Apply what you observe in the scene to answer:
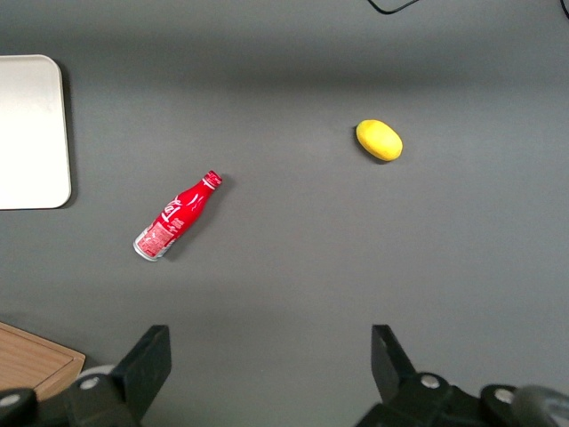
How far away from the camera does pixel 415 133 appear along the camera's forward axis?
1.920ft

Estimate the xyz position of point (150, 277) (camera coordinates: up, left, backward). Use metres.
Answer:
(-0.114, 0.239, -0.607)

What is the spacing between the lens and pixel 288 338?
626 mm

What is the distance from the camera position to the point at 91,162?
58.5 centimetres

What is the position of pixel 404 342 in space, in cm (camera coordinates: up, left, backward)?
(-23.8, -20.7, -63.8)

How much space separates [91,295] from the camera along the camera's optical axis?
610 mm

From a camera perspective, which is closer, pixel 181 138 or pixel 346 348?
pixel 181 138

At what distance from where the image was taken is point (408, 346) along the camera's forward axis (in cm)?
64.0

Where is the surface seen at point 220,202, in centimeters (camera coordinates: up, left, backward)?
(1.4, 11.7, -59.3)

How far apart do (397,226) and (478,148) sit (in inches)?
7.23

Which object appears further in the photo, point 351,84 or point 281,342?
point 281,342

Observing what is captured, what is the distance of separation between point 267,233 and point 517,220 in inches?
16.78

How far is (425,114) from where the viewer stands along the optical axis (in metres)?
0.582

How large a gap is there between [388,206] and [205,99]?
35.0cm

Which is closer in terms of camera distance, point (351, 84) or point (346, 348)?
point (351, 84)

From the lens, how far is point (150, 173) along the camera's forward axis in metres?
0.587

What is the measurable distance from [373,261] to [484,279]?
19.6 centimetres

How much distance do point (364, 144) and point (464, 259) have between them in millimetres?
267

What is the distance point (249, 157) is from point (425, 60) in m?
0.325

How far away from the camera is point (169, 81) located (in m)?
0.571

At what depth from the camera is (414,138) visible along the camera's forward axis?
23.06 inches
